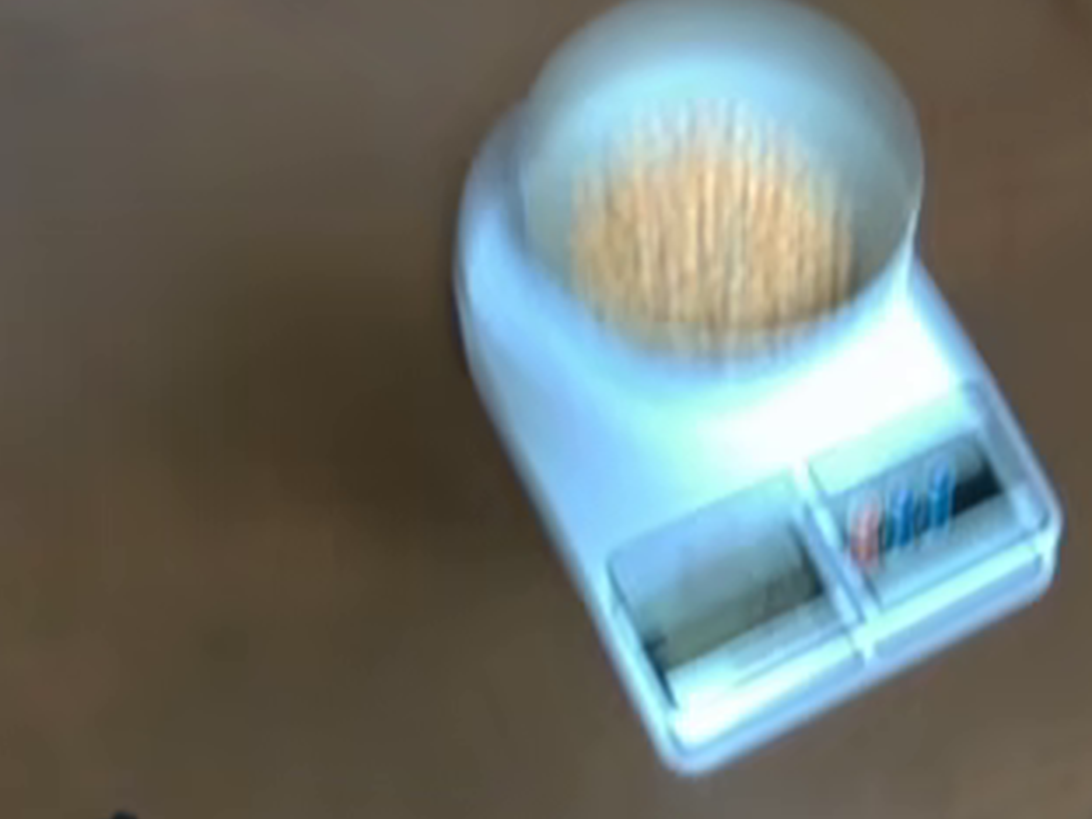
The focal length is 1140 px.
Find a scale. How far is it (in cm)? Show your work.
Location: (792, 502)
Endpoints: (514, 464), (918, 262)
Apparent size = sqrt((918 - 514)**2 + (464 - 262)**2) = 452 px
Real size ~ 14.3 cm
Depth = focal length * real size / apparent size = 1140 * 14.3 / 452 = 36.1 cm
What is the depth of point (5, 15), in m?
0.441
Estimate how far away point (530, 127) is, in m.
0.347
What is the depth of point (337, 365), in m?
0.404
